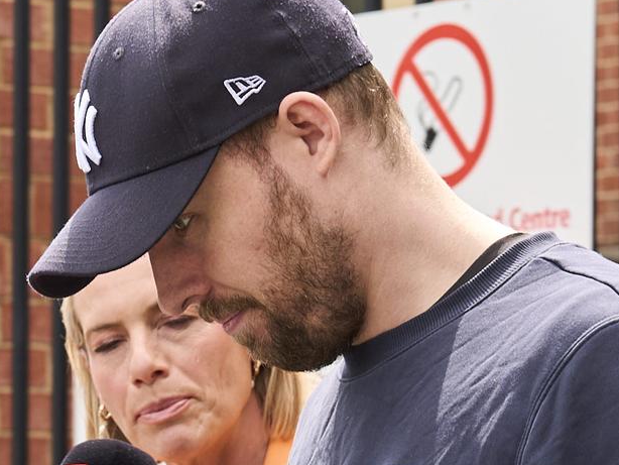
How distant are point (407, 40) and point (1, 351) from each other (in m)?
2.13

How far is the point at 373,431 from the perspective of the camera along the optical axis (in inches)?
100

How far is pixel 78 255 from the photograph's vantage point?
2.73 metres

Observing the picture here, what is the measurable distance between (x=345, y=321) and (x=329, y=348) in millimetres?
44

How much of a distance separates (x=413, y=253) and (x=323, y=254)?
0.10m

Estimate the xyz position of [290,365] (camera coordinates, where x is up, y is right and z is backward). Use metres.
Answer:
(-0.16, -0.02, -2.75)

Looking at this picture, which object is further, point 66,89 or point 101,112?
point 66,89

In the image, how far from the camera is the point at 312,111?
263 cm

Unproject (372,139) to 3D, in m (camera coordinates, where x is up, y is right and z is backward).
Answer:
(0.11, 0.07, -2.70)

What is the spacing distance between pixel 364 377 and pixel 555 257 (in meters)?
0.30

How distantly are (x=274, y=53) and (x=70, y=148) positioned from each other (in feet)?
11.6

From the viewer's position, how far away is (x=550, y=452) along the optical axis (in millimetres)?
2199

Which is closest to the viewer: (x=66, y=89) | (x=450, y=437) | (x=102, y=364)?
(x=450, y=437)

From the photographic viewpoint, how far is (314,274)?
2.64 meters

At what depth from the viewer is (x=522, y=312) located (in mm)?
2408

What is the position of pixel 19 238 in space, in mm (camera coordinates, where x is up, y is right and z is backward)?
(-16, -755, -6106)

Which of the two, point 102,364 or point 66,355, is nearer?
point 102,364

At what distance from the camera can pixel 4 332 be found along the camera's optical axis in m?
6.42

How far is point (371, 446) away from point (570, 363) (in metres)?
0.35

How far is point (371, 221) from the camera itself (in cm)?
263

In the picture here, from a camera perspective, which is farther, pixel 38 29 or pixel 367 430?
pixel 38 29

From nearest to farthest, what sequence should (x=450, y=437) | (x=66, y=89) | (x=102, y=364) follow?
(x=450, y=437) → (x=102, y=364) → (x=66, y=89)

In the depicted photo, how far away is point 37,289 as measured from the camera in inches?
114
